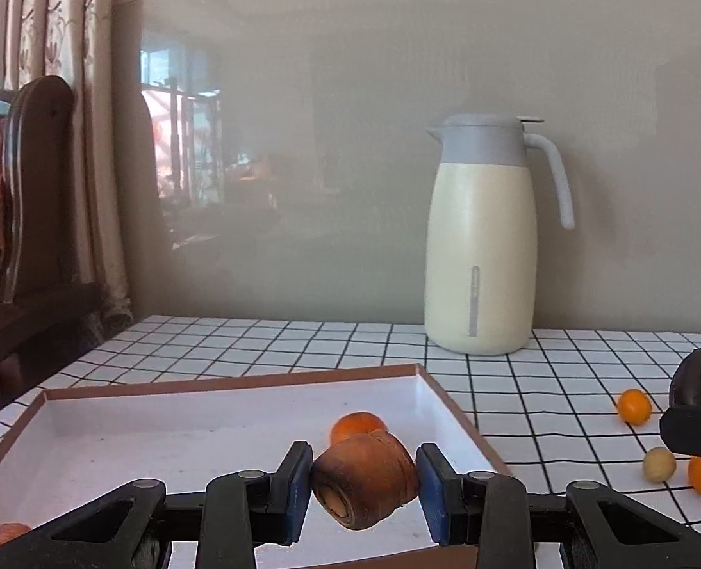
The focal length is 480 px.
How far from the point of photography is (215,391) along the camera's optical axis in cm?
37.5

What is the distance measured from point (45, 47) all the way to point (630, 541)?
0.92 metres

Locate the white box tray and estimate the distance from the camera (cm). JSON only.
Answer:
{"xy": [110, 441], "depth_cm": 35.3}

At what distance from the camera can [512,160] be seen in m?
0.50

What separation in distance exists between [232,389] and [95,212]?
489 mm

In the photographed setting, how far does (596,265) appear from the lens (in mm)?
621

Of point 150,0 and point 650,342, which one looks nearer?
point 650,342

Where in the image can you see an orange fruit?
[357, 425]

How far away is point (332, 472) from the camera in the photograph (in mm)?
126

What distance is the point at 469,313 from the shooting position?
0.52 meters

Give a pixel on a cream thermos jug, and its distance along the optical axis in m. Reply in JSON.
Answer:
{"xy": [485, 243], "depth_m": 0.507}

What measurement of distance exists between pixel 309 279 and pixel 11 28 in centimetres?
72.1

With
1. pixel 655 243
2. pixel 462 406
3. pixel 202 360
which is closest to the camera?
pixel 462 406

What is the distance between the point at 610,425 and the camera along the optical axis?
1.206 feet

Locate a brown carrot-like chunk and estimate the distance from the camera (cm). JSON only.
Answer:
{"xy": [366, 481], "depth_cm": 12.4}

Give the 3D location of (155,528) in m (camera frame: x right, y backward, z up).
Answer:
(-0.038, -0.077, -0.045)

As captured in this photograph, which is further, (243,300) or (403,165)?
(243,300)

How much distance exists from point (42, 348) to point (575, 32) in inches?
34.28

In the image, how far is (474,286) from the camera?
514mm

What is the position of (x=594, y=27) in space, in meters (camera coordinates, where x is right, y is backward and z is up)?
(0.340, -0.550, 0.380)

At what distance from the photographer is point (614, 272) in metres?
0.62
